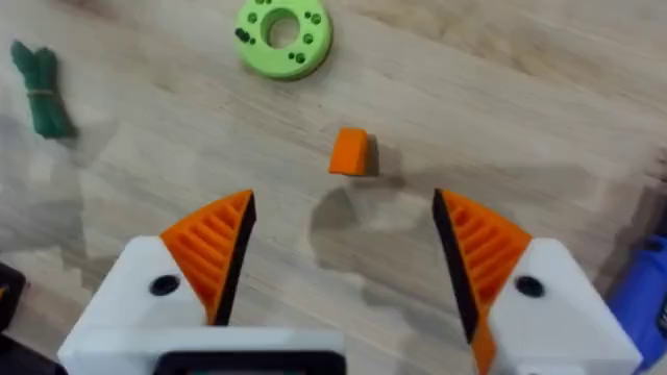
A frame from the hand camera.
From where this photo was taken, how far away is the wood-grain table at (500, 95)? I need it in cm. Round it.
Maybe 35 centimeters.
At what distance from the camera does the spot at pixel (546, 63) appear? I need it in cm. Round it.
34 centimeters, roughly.
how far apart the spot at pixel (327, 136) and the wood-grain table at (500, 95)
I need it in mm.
Just about 164 millimeters.
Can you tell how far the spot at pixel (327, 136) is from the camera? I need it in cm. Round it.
It's about 37 centimeters away.
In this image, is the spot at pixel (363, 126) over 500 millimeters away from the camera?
No
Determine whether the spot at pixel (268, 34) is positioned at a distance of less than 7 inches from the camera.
No
